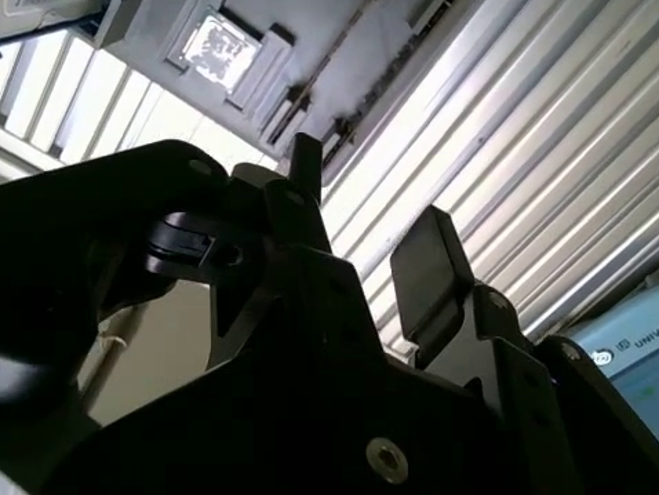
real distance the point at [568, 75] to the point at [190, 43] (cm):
23
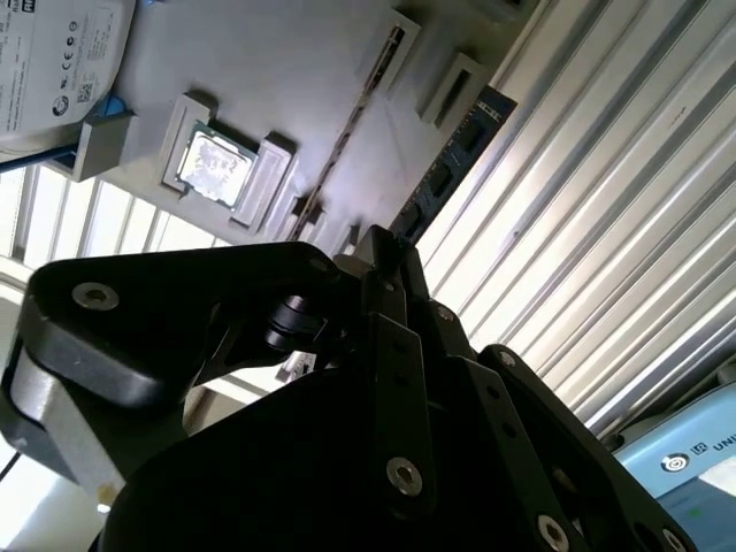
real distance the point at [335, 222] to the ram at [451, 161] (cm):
14
